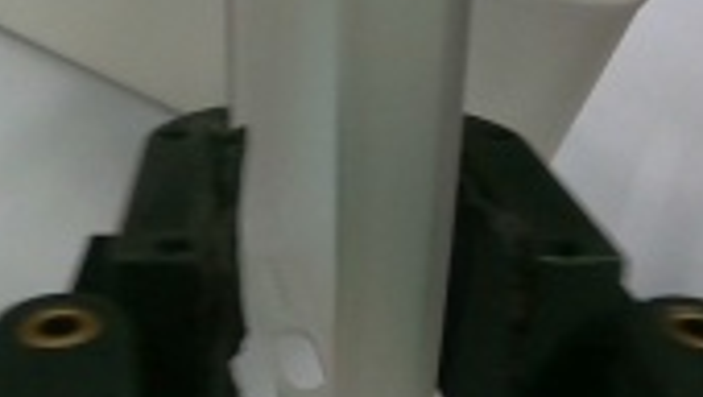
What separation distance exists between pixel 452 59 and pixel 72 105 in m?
0.231

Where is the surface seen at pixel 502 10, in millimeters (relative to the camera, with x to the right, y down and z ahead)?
(32, -41, 201)

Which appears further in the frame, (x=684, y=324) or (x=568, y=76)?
(x=568, y=76)

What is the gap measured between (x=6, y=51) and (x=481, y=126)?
23.0 centimetres

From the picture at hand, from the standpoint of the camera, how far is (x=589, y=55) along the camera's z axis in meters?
0.208

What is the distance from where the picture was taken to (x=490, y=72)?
0.215m

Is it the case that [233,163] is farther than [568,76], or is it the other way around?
[568,76]

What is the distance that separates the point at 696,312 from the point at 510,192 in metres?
0.020

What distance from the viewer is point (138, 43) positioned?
26.3 centimetres

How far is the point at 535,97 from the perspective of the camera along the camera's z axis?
21.7 cm

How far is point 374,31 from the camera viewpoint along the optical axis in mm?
66

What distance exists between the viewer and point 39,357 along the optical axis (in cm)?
6.7

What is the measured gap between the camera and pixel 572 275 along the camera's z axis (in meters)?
0.079

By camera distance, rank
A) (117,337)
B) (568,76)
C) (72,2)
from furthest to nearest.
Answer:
(72,2), (568,76), (117,337)

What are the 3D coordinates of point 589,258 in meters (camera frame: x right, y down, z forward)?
(0.020, 0.005, 0.080)

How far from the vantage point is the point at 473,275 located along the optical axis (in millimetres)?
88

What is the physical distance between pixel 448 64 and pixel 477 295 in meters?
0.027

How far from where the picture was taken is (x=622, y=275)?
0.081 meters

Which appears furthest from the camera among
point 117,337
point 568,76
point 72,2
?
point 72,2

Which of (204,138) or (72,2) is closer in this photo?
(204,138)

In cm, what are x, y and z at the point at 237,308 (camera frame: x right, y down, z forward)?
(-1.1, 1.0, 8.5)

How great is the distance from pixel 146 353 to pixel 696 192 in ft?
0.859

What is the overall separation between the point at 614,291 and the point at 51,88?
0.780ft
